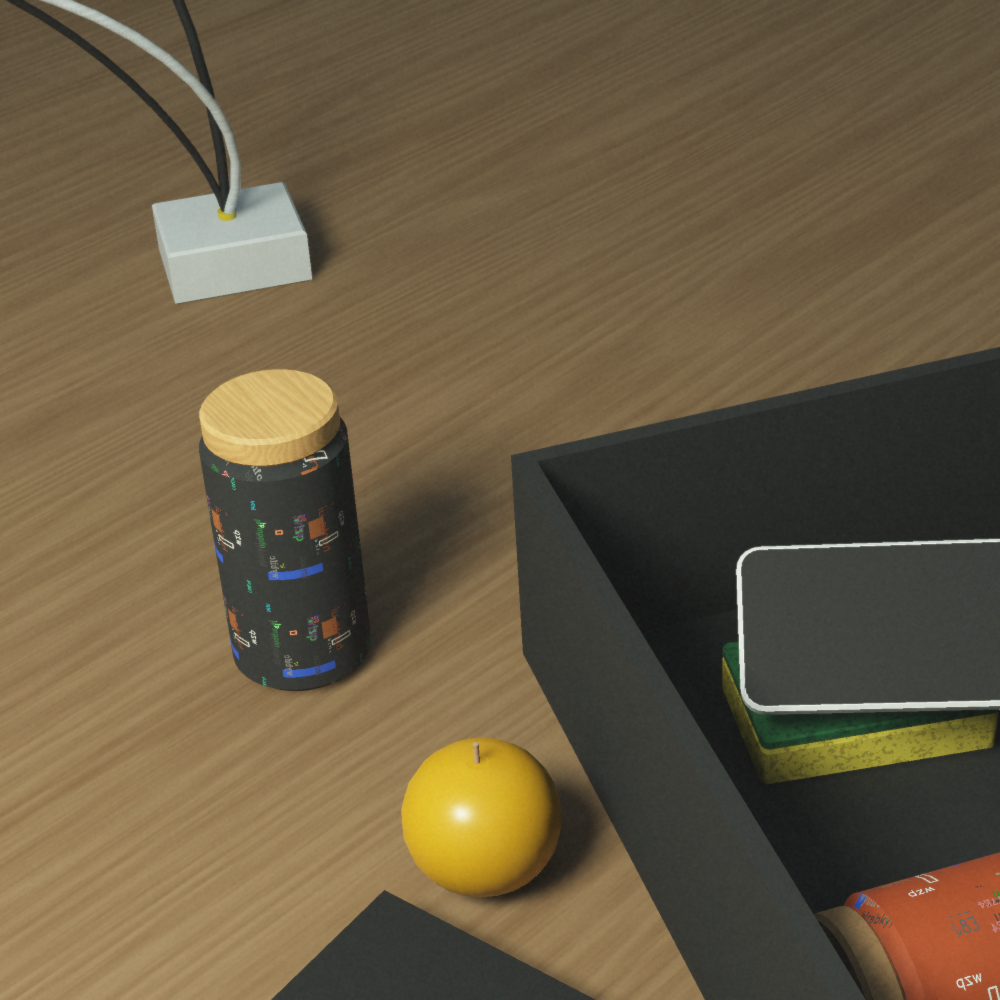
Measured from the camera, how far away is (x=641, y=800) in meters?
0.864

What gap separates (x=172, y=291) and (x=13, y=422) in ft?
0.532

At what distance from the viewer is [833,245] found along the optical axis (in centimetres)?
135.8

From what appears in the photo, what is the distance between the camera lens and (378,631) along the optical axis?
1.046m

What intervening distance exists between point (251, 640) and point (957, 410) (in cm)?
36.6

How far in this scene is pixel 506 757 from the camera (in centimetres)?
87.1

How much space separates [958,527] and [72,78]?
0.911 metres

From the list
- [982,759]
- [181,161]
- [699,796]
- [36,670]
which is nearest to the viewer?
[699,796]

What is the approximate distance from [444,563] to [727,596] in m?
0.156

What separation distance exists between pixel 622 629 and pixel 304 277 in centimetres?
57.3

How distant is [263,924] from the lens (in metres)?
0.884

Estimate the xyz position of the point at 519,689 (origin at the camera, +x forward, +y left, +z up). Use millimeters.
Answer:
(1003, -10, -93)

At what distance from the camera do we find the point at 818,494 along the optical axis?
39.99 inches

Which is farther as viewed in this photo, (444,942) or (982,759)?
(982,759)

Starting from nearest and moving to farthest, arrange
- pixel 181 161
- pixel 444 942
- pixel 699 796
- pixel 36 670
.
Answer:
pixel 699 796 < pixel 444 942 < pixel 36 670 < pixel 181 161

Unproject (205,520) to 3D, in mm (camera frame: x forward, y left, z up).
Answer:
(1136, 164, -11)

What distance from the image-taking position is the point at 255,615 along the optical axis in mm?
980

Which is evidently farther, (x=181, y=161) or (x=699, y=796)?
(x=181, y=161)

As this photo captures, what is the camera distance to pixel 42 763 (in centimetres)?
97.7

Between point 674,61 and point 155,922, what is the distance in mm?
950

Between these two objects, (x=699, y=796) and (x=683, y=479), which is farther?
(x=683, y=479)

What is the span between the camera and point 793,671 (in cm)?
90.0

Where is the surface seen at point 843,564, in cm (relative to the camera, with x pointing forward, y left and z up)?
(91.6, -15.4, -2.9)
